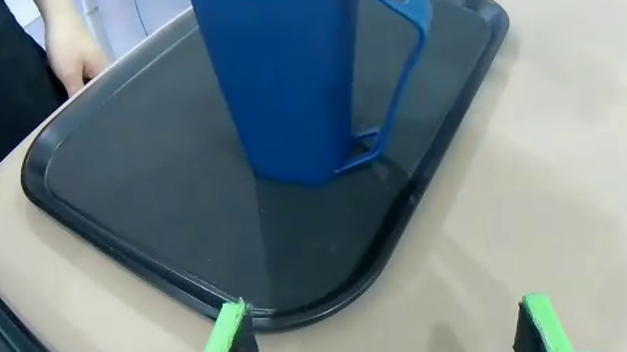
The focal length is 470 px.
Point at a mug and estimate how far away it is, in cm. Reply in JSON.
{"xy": [301, 54], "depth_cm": 18.8}
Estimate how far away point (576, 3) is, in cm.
42.5
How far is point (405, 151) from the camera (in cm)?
27.3
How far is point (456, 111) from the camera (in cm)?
28.6
